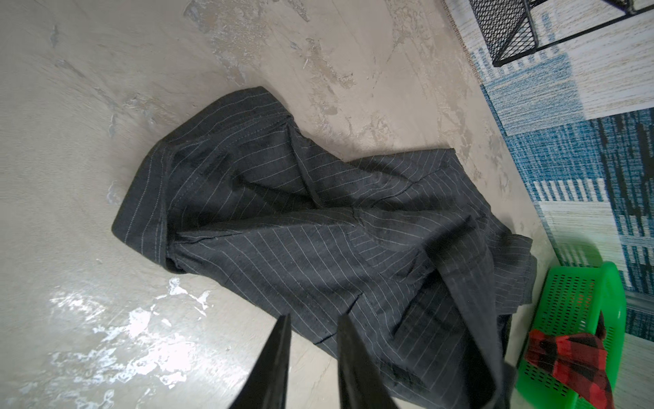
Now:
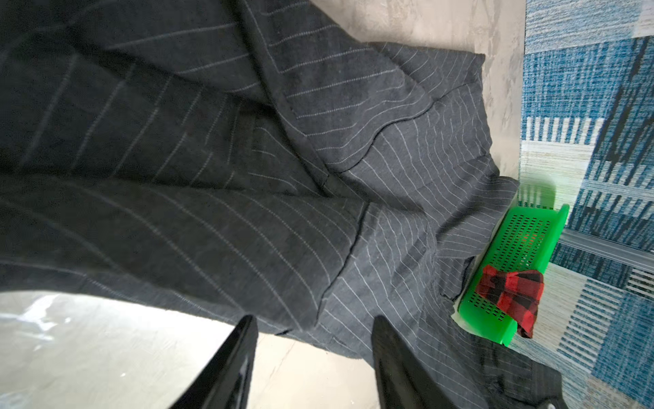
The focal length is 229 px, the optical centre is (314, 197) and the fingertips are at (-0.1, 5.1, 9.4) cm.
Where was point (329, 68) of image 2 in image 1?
[337, 177]
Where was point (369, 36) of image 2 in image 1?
[363, 154]
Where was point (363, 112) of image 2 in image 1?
[358, 196]
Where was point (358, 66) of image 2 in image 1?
[350, 177]
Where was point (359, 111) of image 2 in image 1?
[355, 196]
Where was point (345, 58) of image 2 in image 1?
[345, 172]
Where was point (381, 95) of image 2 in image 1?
[367, 187]
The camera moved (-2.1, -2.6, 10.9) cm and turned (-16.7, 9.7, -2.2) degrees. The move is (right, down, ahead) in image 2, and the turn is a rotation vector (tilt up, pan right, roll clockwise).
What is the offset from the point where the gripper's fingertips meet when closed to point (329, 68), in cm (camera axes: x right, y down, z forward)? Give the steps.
Same point in image 1: (337, 177)
Lens distortion: small, but non-square pixels can throw off triangulation
Depth ≈ 11.9 cm
Right of the camera ≈ 0.8 cm
Down from the camera ≈ -6.3 cm
Offset = (right, down, depth) - fingertips = (0.8, -6.3, 11.9) - (-0.1, 5.1, 9.4) = (0.9, -11.4, 2.5) cm
Is that point where the fingertips would close? no
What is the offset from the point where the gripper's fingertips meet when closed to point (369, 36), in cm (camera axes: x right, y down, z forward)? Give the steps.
Same point in image 1: (363, 154)
Lens distortion: small, but non-square pixels can throw off triangulation
Depth ≈ 16.7 cm
Right of the camera ≈ 4.1 cm
Down from the camera ≈ -11.0 cm
Offset = (right, down, depth) - fingertips = (4.1, -11.0, 16.7) - (-0.1, 5.1, 9.4) = (4.2, -16.1, 7.3) cm
Is that point where the fingertips would close? no
